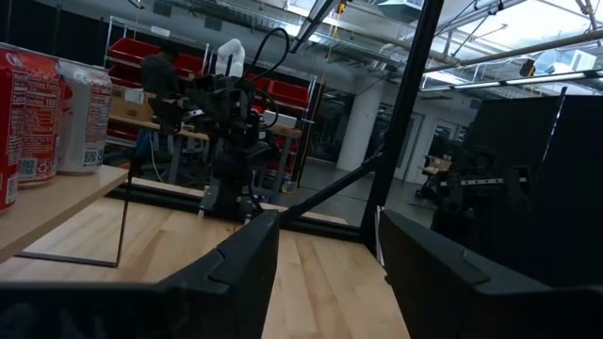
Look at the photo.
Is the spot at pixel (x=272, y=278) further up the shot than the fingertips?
no
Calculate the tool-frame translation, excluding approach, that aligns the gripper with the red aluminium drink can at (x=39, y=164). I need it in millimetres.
256 millimetres left / 33 millimetres down
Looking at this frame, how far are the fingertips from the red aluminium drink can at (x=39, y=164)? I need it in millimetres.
308 millimetres
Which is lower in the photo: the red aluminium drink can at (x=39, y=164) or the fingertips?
the fingertips
